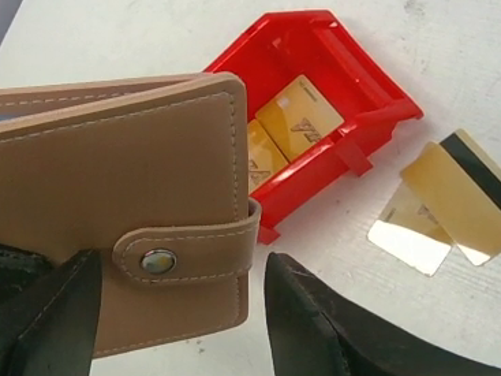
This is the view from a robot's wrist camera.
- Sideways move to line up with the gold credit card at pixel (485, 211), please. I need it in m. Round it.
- Right 0.20 meters.
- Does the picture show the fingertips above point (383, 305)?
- Yes.
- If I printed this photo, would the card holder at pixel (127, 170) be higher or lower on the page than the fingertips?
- Higher.
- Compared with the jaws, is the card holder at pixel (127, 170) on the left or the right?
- Left.
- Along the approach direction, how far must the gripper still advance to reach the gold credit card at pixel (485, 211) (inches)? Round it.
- 6 inches.
